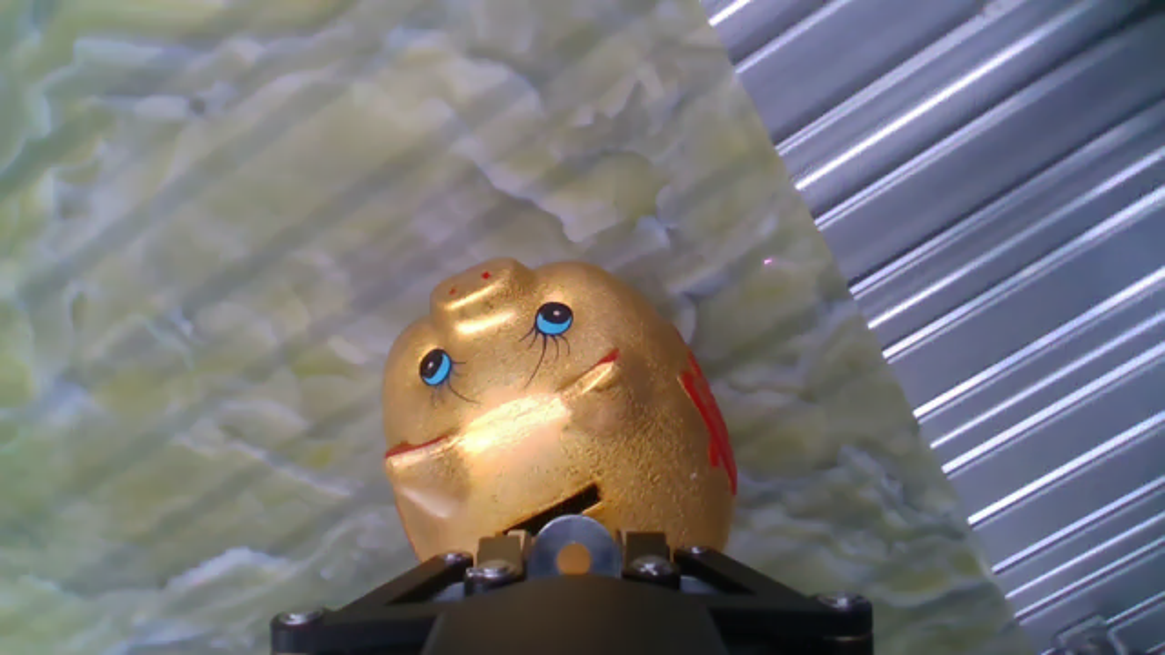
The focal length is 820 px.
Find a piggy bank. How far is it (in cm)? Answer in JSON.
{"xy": [552, 415], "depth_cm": 26.5}
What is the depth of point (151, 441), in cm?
37.6
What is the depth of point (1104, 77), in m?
0.352
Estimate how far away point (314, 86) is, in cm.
32.2
